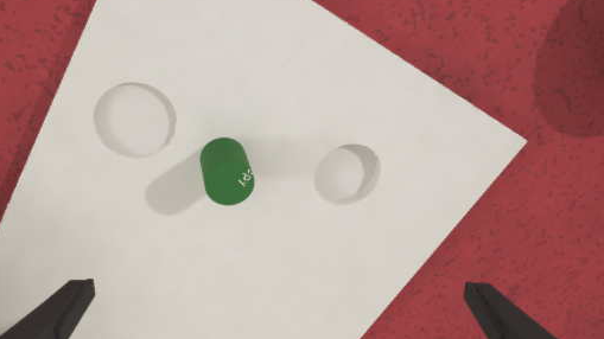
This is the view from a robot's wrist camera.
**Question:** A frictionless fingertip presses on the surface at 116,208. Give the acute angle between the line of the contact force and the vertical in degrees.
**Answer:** 0°

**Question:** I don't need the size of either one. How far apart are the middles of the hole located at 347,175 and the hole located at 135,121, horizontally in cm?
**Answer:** 9.9 cm

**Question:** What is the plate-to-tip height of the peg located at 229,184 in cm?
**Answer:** 2.3 cm

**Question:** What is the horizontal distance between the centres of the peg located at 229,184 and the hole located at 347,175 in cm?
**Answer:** 6.0 cm

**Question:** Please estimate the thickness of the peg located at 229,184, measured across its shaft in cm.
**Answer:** 2.0 cm

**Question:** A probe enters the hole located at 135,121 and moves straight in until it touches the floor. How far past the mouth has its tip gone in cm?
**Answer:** 0.3 cm

